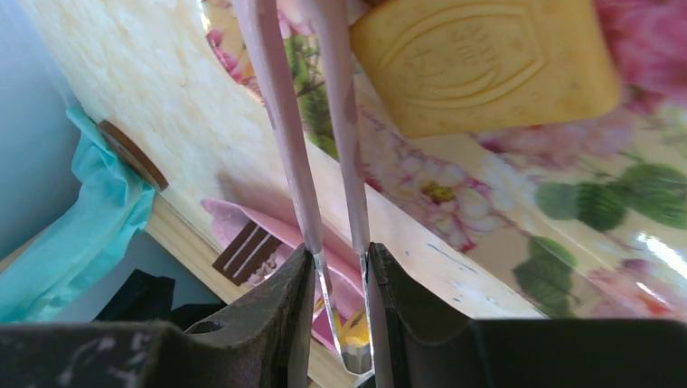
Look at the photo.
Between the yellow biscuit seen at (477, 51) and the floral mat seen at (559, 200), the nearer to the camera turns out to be the yellow biscuit.
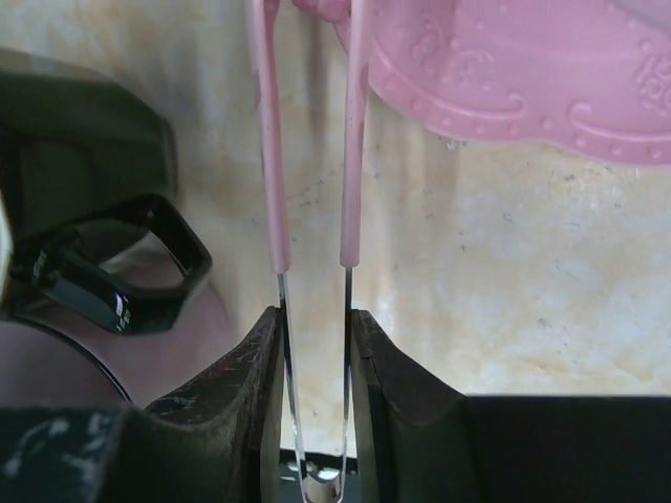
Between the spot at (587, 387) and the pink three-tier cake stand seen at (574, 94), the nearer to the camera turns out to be the pink three-tier cake stand seen at (574, 94).
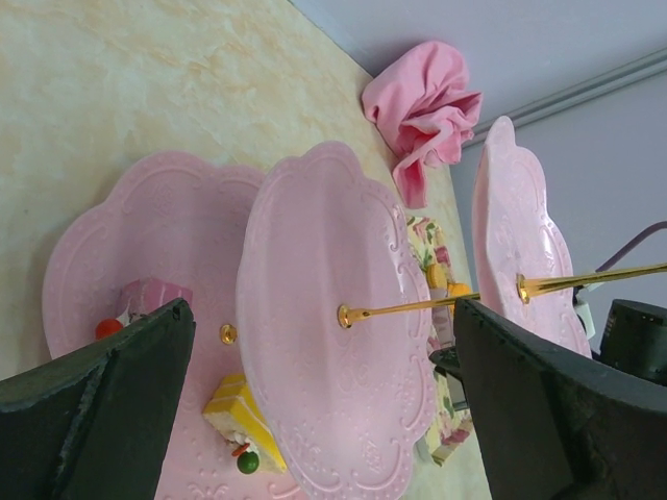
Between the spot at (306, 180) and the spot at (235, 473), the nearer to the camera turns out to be the spot at (306, 180).
